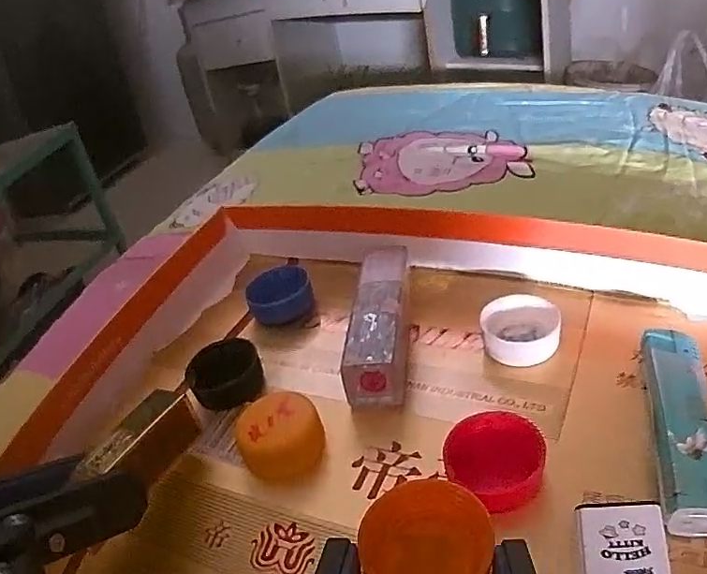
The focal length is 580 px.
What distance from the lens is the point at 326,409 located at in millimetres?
203

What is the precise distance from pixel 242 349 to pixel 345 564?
13.1cm

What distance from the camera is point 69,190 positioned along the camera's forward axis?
7.737 ft

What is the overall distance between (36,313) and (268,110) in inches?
40.22

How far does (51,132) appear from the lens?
139.8 centimetres

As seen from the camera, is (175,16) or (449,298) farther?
(175,16)

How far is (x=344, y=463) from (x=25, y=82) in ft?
8.39

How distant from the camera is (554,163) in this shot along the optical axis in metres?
0.34

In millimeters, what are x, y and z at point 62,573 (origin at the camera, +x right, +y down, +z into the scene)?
(-110, 96, 173)

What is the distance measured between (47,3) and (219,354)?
2596 mm

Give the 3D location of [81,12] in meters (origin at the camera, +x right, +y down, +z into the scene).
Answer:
(-1.252, -1.299, 2.221)

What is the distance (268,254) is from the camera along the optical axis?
0.30 m

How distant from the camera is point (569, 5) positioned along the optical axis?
1.57 metres

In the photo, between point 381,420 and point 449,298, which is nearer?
point 381,420

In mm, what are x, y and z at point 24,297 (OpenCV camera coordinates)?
(-1011, -18, 1578)

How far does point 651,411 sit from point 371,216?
147 millimetres

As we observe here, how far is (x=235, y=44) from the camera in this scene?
178.3 centimetres

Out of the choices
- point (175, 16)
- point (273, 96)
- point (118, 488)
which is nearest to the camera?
point (118, 488)

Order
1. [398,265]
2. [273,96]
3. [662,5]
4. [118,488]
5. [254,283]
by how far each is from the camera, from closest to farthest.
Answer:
[118,488], [398,265], [254,283], [662,5], [273,96]

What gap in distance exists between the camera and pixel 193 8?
5.735 ft

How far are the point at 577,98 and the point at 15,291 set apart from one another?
1763mm

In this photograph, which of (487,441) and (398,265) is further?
(398,265)

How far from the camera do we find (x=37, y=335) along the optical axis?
147.2 cm
